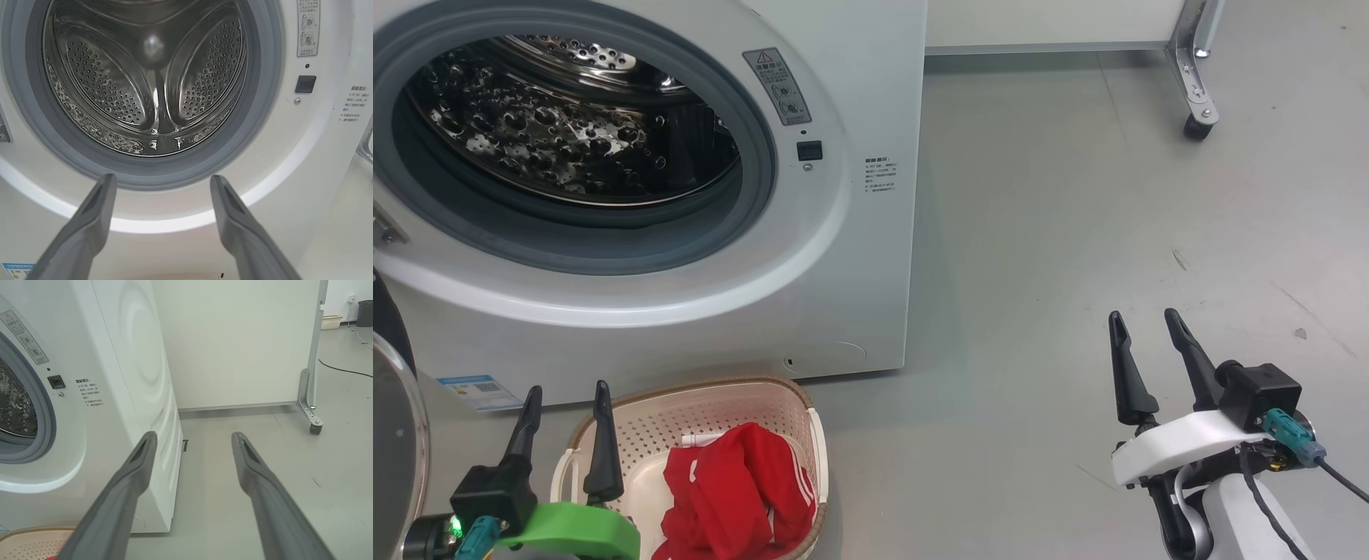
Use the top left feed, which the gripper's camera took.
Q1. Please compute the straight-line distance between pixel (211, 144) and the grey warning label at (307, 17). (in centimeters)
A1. I'd say 18.5 centimeters.

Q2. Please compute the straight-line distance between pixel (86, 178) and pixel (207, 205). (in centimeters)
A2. I'd say 18.7 centimeters.

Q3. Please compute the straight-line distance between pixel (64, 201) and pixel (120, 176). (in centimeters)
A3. I'd say 9.7 centimeters.

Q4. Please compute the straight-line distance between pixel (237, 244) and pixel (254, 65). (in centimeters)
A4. I'd say 24.9 centimeters.

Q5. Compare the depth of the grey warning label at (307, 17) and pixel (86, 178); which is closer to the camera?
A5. The grey warning label at (307, 17) is in front.

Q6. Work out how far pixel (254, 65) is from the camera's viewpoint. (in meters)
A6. Approximately 0.284 meters.

